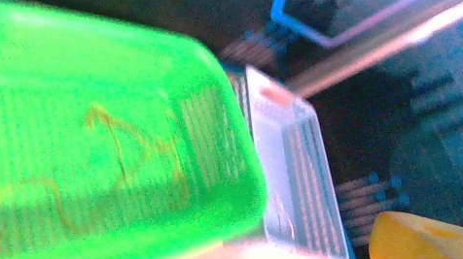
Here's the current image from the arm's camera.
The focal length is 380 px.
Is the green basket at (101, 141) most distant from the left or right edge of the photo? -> right
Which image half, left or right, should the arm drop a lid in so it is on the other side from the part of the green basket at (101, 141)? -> right
